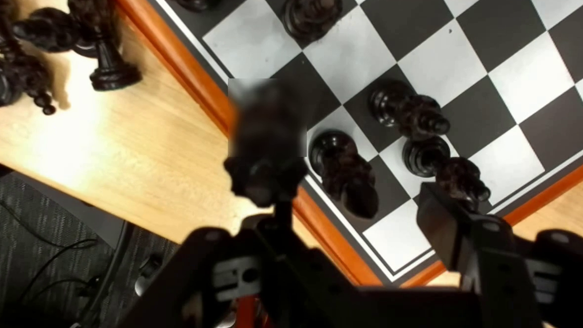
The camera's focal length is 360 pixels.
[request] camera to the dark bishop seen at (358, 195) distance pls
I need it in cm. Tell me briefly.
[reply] Looking through the camera, the dark bishop seen at (358, 195) is about 15.3cm away.
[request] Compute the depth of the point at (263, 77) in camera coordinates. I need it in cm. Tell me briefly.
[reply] The distance from the camera to the point at (263, 77) is 21.1cm.
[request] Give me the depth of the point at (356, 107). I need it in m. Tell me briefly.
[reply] The distance between the lens and the point at (356, 107) is 0.219m.
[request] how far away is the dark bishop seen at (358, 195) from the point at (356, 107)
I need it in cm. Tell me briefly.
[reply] The 3D distance between the point at (356, 107) and the dark bishop seen at (358, 195) comes to 8.2cm.
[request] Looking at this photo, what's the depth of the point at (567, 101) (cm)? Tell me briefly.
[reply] The z-distance from the camera to the point at (567, 101) is 22.4cm.
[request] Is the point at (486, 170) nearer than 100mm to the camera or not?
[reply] no
